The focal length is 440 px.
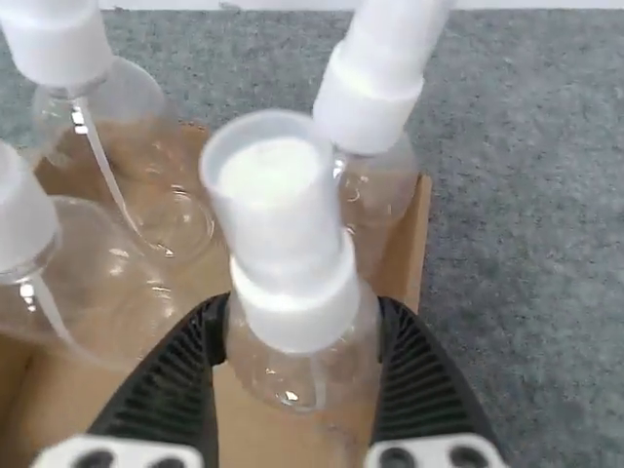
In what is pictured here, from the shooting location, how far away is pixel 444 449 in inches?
2.98

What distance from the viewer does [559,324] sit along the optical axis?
25.0 cm

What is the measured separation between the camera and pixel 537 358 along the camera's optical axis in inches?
9.51

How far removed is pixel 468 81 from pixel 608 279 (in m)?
0.168

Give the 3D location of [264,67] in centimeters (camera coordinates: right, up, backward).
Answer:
(-4.6, 13.7, -36.0)

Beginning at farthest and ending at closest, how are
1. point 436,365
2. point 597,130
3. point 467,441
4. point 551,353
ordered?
point 597,130 > point 551,353 > point 436,365 > point 467,441

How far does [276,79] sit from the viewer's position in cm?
35.4

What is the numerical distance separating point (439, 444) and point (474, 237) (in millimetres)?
215

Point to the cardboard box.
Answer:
(416, 234)

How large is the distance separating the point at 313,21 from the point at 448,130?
0.156 metres

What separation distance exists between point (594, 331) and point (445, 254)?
3.56 inches

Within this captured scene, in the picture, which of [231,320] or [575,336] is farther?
[575,336]

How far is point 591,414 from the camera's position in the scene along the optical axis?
0.744 ft

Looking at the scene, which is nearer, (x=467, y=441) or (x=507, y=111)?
(x=467, y=441)

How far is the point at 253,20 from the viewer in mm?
373

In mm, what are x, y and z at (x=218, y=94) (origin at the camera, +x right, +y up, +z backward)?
(-80, 111, -348)

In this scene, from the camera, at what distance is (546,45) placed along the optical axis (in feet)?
1.146

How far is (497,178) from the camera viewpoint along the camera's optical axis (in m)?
0.296
